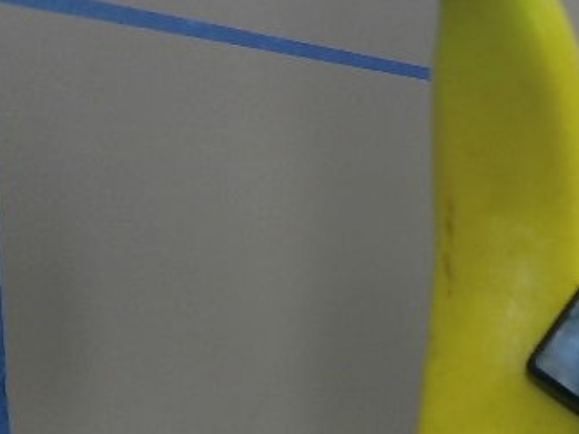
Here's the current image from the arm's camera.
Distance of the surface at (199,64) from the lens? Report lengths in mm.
Approximately 486mm.
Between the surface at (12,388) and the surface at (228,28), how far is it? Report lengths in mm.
Approximately 243mm.
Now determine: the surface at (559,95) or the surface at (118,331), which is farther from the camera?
The surface at (118,331).
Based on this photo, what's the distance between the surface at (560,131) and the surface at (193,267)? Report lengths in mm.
Approximately 338mm.
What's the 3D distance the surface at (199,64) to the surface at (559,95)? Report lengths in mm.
Approximately 349mm.
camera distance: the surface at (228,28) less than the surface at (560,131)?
No.
